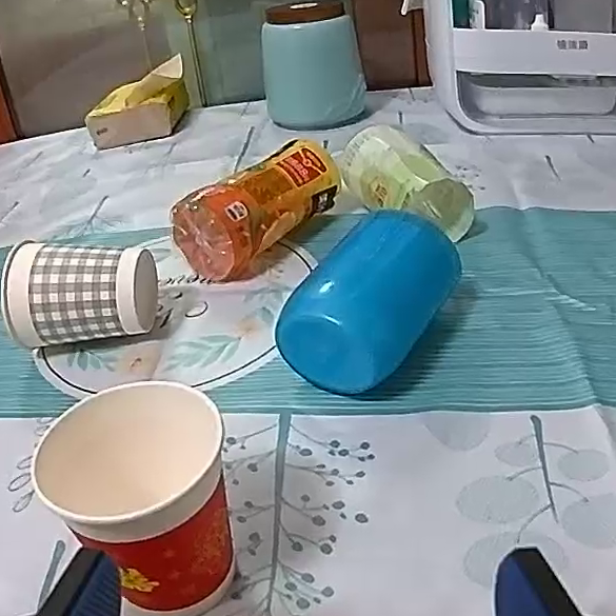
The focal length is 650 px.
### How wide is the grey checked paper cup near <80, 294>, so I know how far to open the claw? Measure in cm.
The true width of the grey checked paper cup near <80, 294> is 6.0 centimeters.

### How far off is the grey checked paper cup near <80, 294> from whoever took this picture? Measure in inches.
The distance from the camera to the grey checked paper cup near <80, 294> is 14.3 inches.

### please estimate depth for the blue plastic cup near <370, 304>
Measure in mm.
Measured from the camera, the blue plastic cup near <370, 304> is 312 millimeters away.

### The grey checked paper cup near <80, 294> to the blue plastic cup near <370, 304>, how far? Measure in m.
The actual distance between the grey checked paper cup near <80, 294> and the blue plastic cup near <370, 304> is close to 0.173 meters.

